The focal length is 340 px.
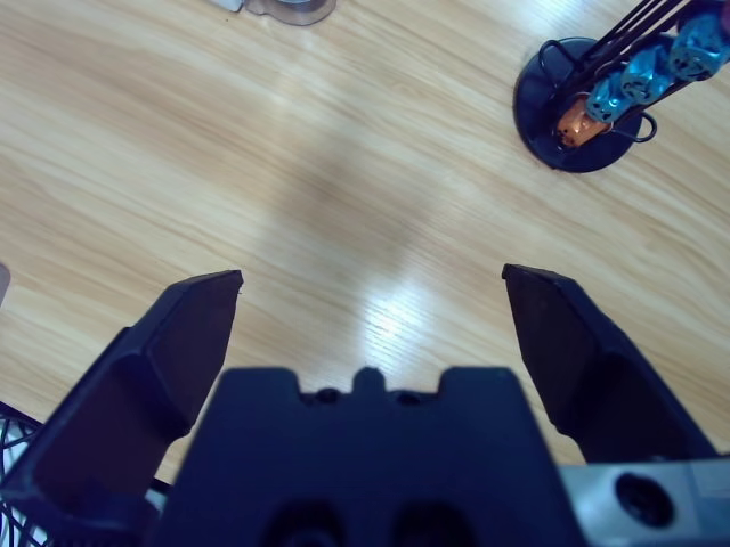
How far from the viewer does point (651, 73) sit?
179mm

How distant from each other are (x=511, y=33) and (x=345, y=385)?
0.33 m

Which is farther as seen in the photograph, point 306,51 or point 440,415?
point 306,51

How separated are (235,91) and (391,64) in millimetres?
129

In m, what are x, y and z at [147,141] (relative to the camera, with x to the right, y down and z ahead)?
(-0.182, -0.119, 0.271)

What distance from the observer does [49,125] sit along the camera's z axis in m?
0.27

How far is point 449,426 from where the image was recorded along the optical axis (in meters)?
0.05

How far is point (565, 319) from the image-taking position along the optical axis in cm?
8.6

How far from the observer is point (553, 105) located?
0.894 feet

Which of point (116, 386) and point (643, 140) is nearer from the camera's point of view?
point (116, 386)

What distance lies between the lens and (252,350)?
0.939 feet

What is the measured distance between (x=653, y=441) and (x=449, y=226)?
0.24 m

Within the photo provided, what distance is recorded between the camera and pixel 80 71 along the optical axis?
0.27m

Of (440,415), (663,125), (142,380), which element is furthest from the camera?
(663,125)

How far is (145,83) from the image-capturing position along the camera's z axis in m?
0.27

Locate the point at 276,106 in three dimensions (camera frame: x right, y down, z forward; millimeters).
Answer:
(-79, -148, 275)

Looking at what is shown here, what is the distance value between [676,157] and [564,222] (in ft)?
0.39
